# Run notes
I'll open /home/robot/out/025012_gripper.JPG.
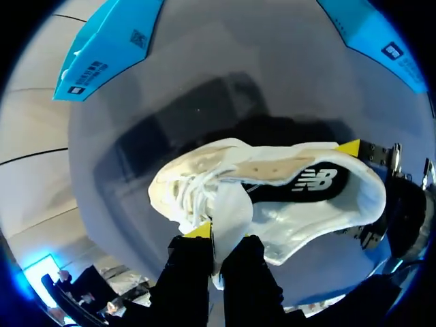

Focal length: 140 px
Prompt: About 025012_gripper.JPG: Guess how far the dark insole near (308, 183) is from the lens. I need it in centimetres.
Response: 14.6 cm

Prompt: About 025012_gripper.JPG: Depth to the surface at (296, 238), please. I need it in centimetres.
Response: 10.9 cm

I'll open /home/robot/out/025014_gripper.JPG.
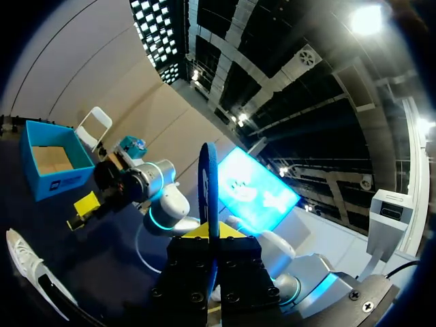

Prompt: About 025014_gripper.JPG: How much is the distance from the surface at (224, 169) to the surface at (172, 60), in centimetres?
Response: 734.4 cm

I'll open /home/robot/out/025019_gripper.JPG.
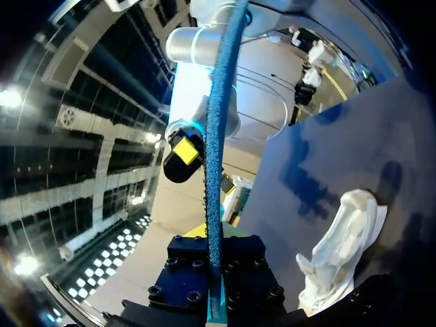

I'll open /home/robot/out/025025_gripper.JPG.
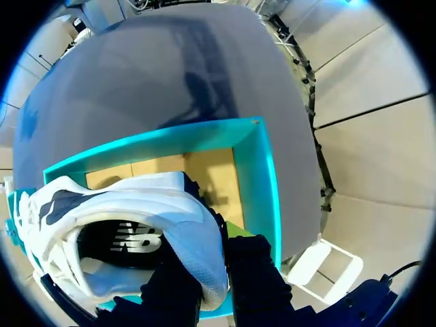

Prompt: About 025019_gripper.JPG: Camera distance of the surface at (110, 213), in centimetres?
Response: 482.5 cm

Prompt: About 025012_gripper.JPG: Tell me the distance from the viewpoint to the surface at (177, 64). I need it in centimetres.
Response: 20.1 cm

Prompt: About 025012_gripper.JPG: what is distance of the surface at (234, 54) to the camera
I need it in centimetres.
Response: 17.4 cm

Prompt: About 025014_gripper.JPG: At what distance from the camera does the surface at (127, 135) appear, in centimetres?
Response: 215.8 cm

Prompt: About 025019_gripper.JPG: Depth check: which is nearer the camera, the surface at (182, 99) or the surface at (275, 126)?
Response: the surface at (182, 99)

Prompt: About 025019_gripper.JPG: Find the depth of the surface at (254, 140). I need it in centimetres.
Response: 210.3 cm

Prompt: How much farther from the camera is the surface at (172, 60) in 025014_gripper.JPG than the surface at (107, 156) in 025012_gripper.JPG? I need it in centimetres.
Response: 551.4 cm

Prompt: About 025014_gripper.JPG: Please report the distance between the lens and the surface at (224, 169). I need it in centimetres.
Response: 181.0 cm

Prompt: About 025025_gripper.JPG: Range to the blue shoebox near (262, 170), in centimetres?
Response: 16.9 cm

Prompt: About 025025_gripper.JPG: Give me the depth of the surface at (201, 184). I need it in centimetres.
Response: 28.0 cm

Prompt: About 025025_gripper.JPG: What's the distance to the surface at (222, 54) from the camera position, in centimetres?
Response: 29.8 cm

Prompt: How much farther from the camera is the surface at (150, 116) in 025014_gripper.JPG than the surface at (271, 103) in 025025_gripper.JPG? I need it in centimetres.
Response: 190.1 cm

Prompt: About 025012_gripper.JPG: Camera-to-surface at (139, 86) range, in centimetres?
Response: 22.9 cm

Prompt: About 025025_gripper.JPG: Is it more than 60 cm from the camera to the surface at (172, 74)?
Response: no

